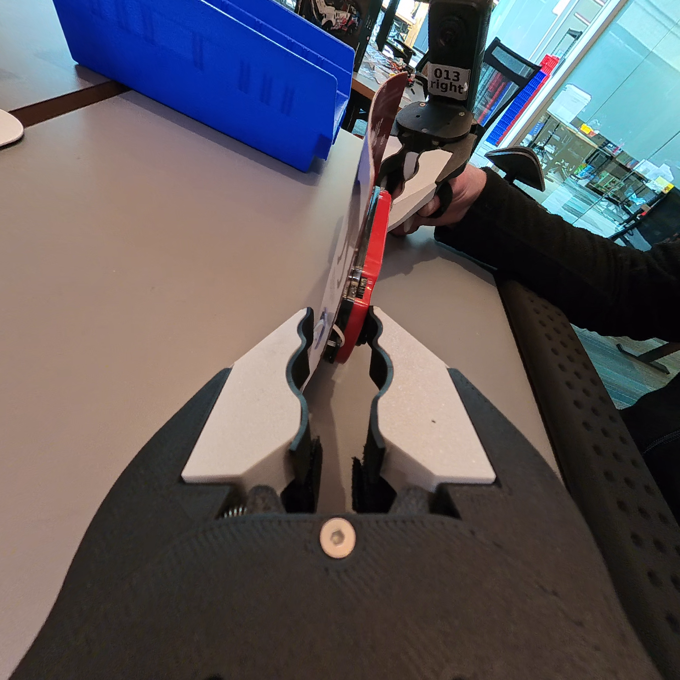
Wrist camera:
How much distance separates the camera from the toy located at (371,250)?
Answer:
15.7 cm.
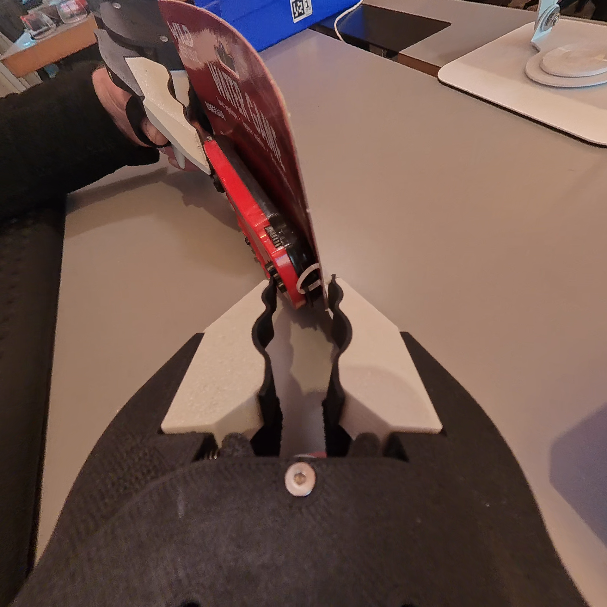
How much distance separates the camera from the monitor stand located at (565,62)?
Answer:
25.4 cm.
